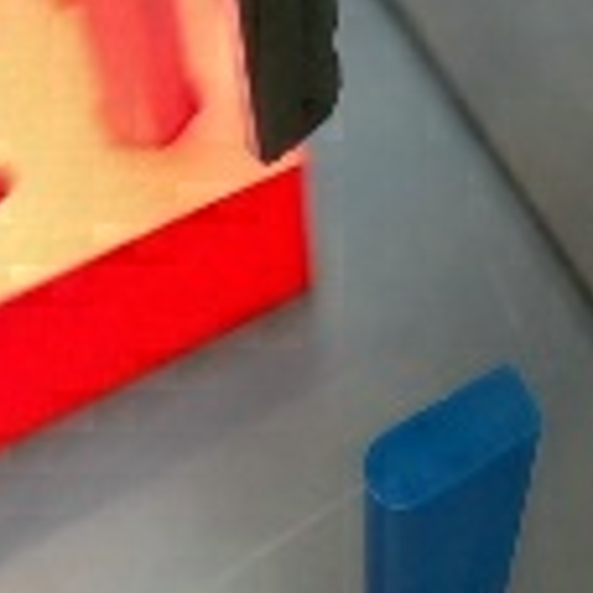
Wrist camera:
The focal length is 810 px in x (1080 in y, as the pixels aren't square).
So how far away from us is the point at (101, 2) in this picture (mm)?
About 264mm.

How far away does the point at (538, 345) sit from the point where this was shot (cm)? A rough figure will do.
Maybe 30cm.

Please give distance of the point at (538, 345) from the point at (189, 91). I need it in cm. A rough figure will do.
Somewhere around 14cm.

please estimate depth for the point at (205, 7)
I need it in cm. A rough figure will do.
That's 33cm.

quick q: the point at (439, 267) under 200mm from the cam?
no

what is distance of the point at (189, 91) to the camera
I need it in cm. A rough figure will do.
The camera is 30cm from the point at (189, 91).

